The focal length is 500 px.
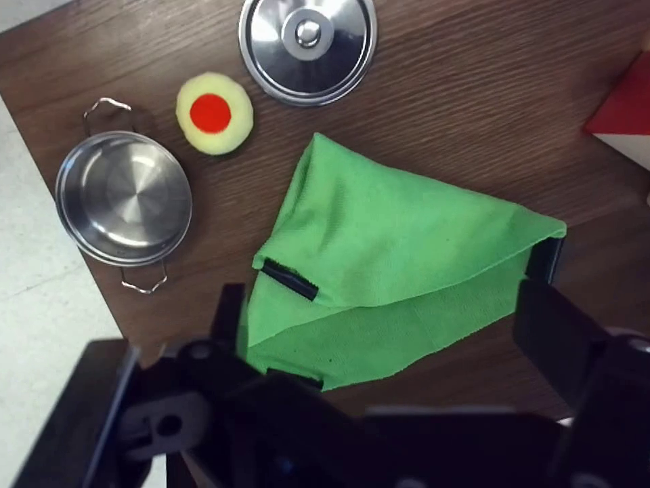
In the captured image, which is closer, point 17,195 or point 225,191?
point 225,191

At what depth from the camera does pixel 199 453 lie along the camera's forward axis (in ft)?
0.366

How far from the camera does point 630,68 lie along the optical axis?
0.354 meters

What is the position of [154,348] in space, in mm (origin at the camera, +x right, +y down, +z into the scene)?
(-147, 89, 418)

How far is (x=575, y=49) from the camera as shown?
0.354 meters

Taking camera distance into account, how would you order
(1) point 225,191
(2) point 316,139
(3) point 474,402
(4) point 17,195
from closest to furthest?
(2) point 316,139 → (1) point 225,191 → (3) point 474,402 → (4) point 17,195

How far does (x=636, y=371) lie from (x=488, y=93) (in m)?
0.291

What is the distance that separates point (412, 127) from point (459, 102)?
0.121ft

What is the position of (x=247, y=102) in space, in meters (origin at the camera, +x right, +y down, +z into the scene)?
(-0.054, -0.098, 0.341)

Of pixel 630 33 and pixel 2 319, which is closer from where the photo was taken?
pixel 630 33

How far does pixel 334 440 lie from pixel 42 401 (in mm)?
1422

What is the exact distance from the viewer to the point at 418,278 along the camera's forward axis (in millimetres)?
374

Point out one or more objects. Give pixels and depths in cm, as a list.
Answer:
- green cloth (408, 244): 36.2 cm

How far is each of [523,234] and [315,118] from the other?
16.9 cm

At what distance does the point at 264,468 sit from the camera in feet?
0.320

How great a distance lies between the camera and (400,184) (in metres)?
0.348

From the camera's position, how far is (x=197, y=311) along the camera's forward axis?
40.9 centimetres

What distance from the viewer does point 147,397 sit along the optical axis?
10.5cm
